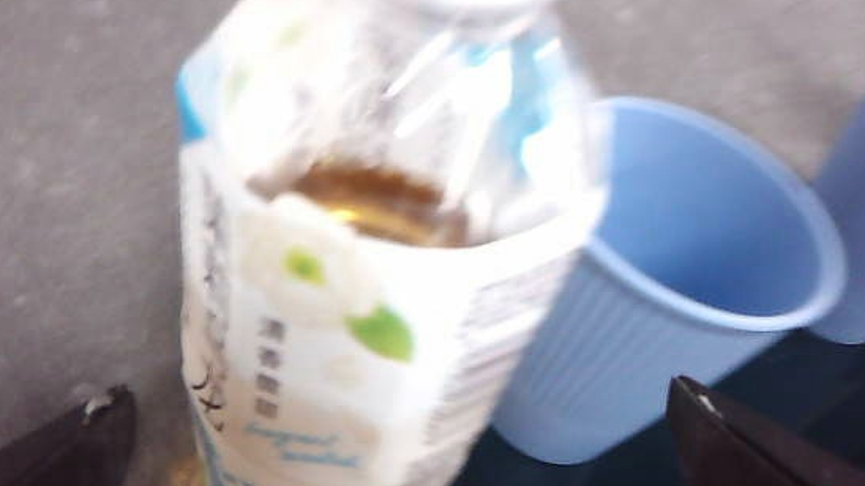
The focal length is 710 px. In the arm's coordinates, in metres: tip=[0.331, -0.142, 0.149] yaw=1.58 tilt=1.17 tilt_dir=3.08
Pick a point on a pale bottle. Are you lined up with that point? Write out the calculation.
Pale bottle: pixel (363, 373)
Going straight down, the gripper lands at: (410, 401)
Gap right in the picture ≈ -0.010 m
Gap up in the picture ≈ -0.006 m (as if seen from straight overhead; perspective puts the point's pixel above the landing spot)
Picture right, in the arm's axes = (cos(yaw), sin(yaw)) = (cos(1.58), sin(1.58)) = (-0.009, 1.000)
Picture up, in the arm's axes = (-sin(yaw), cos(yaw)) = (-1.000, -0.009)
Move = gap right × picture right + gap up × picture up = -0.010 × (-0.009, 1.000) + (-0.006) × (-1.000, -0.009) = (0.006, -0.010) m
Goal = tip + move = (0.331, -0.142) + (0.006, -0.010) = (0.337, -0.152) m
Distance to move = √(0.006² + (-0.010)²) = 0.012 m
Lined up (within 0.02 m)? 0.012 < 0.02, so yes
